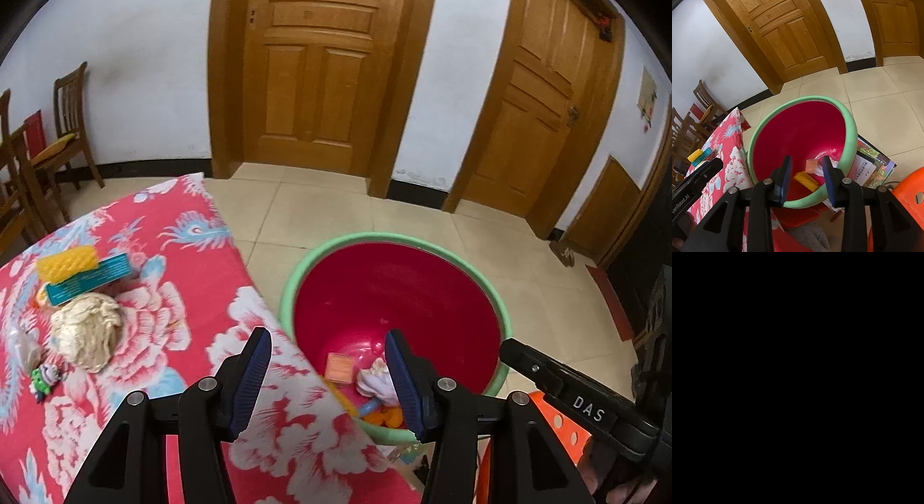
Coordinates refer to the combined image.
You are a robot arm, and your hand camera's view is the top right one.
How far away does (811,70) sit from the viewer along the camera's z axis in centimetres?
141.6

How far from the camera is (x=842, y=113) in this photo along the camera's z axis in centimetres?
18.8

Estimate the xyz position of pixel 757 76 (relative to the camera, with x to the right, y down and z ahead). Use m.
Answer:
(-0.523, -0.625, 1.354)

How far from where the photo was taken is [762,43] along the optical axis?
1165 millimetres

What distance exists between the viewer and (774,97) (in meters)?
1.549

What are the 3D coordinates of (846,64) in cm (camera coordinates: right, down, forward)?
(50.7, -66.5, 106.7)

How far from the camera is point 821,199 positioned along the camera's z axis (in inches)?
5.56

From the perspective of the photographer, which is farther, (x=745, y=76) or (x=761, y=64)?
(x=745, y=76)

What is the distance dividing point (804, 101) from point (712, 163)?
0.775 ft

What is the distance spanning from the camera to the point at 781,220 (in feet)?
0.601

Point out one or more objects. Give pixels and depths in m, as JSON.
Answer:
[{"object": "orange card", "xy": [811, 165], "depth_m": 0.399}]

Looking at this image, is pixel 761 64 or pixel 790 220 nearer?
pixel 790 220

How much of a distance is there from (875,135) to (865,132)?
0.070 m

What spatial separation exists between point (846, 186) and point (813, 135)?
318mm

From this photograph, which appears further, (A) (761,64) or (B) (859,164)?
(A) (761,64)

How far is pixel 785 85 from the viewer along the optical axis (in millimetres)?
1591

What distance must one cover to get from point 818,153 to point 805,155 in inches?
1.93

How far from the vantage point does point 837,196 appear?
2.46 inches
